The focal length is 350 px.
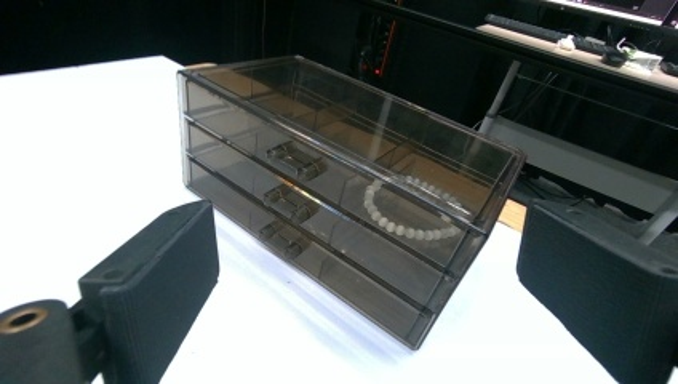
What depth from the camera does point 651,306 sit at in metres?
0.060

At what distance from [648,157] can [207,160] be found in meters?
1.887

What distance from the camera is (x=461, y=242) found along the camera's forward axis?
17.6cm

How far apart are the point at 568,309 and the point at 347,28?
69.78 inches

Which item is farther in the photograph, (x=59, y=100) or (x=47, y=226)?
(x=59, y=100)

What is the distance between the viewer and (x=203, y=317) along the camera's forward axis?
21.4 cm

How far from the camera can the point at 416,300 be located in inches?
8.14

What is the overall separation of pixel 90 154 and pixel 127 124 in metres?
0.069

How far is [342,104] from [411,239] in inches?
7.13

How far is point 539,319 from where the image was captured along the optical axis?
0.881 feet

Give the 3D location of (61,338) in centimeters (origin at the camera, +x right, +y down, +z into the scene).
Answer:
(-4.0, 2.1, 5.0)

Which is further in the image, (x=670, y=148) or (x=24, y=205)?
(x=670, y=148)

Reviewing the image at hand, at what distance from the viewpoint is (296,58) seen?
0.339 m

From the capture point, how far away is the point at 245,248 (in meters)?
0.265

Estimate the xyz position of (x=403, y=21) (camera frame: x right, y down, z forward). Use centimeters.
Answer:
(20.6, -53.5, 108.8)

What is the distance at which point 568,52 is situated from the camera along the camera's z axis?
1.058 metres

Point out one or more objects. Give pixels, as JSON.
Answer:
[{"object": "white bead bracelet", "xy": [408, 210]}]

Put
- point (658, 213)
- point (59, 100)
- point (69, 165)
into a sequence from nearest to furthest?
point (69, 165), point (59, 100), point (658, 213)
